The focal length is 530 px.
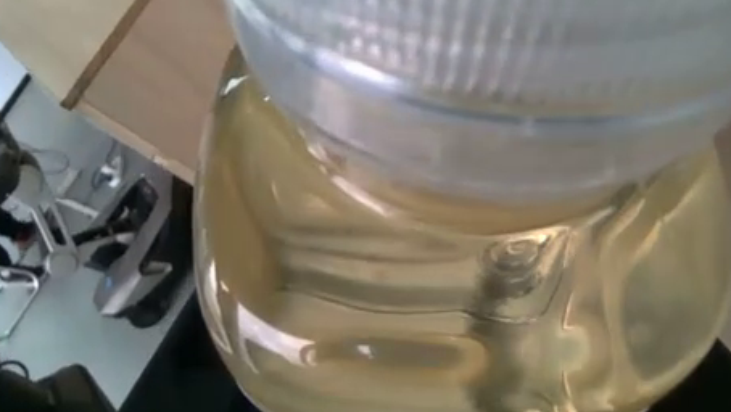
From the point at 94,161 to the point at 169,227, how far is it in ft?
3.99

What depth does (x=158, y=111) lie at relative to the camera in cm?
81.1

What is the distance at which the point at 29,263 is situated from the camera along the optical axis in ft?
8.80

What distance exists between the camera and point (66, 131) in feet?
10.67

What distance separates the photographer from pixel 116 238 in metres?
1.93

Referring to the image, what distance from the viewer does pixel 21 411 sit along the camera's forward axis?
0.53m

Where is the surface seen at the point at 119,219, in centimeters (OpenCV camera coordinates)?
(-94.9, 5.4, 203.4)

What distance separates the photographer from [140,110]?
79.4 cm

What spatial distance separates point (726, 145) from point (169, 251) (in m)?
1.79

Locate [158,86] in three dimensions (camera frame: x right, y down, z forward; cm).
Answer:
(-30.9, -17.9, 79.7)

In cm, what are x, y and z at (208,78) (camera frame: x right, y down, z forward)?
(-24.6, -20.0, 83.6)

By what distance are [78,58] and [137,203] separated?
1.36 metres

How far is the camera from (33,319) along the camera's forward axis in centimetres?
254.8

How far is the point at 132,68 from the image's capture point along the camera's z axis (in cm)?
76.7

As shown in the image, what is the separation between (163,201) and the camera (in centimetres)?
192.5
